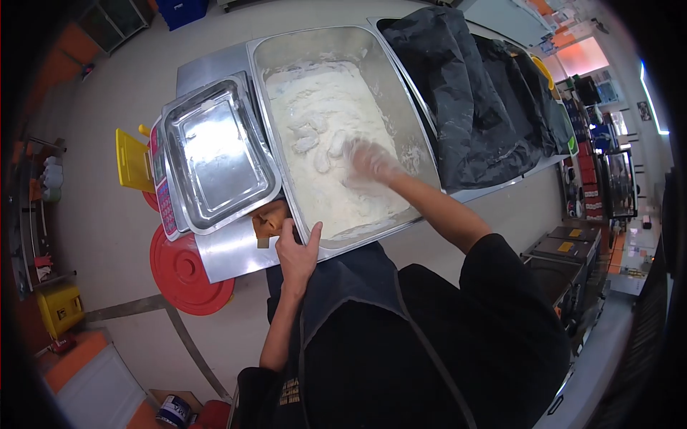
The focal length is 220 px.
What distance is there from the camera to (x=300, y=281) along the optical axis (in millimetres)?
370

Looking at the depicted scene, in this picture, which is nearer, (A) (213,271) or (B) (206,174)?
(B) (206,174)

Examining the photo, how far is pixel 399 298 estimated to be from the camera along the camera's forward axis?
281mm

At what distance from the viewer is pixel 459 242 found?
34.6 cm

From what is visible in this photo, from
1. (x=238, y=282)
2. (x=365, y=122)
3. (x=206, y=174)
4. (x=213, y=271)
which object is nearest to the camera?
(x=206, y=174)

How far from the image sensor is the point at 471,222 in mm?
320

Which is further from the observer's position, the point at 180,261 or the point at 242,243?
the point at 180,261

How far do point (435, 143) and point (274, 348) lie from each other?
53.6 centimetres

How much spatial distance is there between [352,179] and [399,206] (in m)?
0.140

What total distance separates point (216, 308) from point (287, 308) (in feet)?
2.564

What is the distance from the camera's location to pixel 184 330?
1189 mm

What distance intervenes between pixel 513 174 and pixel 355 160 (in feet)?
1.527

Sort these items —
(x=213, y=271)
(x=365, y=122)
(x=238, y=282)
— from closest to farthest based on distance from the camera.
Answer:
(x=213, y=271)
(x=365, y=122)
(x=238, y=282)

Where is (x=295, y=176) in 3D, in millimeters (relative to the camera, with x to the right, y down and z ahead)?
(-113, -107, 503)

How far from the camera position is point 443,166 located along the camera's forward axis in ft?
1.400

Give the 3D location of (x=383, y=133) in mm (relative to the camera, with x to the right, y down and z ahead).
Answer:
(106, -238, 555)

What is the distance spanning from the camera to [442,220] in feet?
1.166

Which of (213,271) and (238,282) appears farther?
(238,282)

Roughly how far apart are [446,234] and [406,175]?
134 millimetres

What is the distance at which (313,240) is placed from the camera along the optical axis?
37.7cm

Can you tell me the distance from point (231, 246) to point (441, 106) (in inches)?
23.48

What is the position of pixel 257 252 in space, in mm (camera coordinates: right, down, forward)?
(-213, 75, 512)

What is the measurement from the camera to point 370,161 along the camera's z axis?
44.7 centimetres
